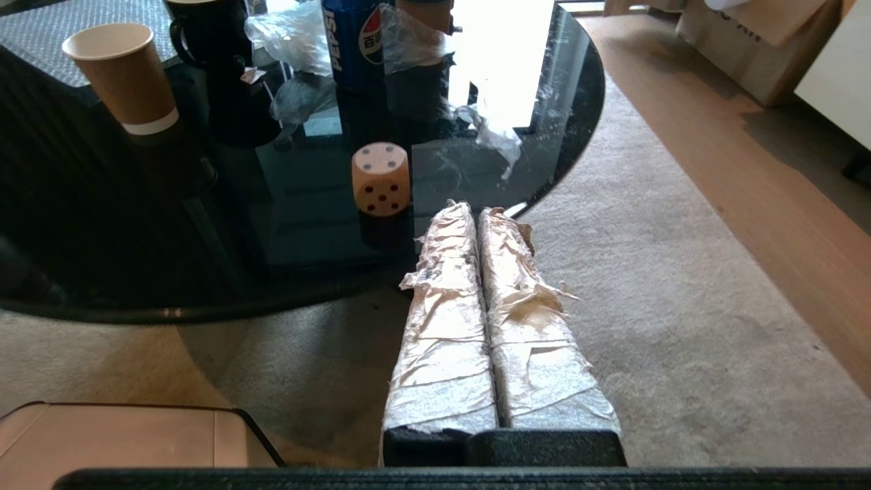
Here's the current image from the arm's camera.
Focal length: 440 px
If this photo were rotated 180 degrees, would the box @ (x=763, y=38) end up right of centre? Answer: no
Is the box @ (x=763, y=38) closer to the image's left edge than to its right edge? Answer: no
